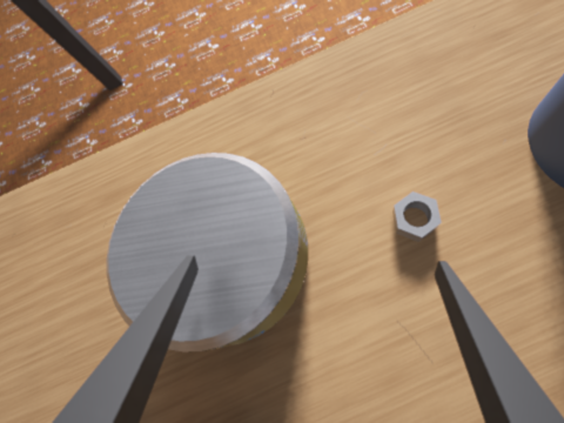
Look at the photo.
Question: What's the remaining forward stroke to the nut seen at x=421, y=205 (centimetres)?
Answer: 4.4cm

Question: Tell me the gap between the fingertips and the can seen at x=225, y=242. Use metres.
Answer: 0.040m

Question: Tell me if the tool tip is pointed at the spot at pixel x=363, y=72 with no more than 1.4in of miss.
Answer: No

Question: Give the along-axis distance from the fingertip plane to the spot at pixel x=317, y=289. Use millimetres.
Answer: 20mm

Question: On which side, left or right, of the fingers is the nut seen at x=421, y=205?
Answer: Right

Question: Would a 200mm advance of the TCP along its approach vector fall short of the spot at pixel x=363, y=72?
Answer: No

